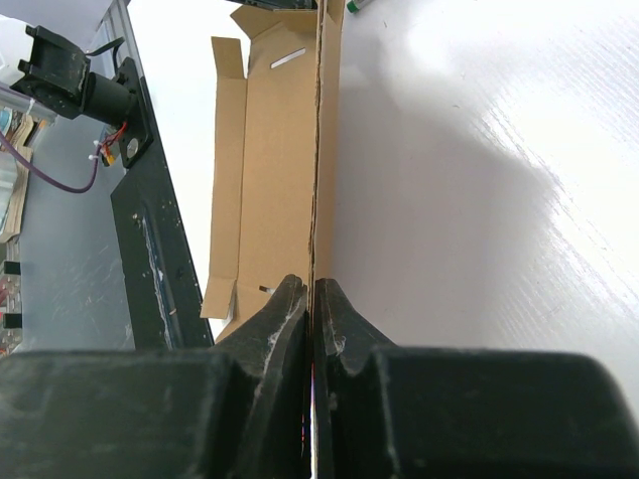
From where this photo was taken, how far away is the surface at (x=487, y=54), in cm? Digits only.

27.0

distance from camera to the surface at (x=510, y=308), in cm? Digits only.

23.6

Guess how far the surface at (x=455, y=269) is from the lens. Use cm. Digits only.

26.0

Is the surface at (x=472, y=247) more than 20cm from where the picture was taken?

yes

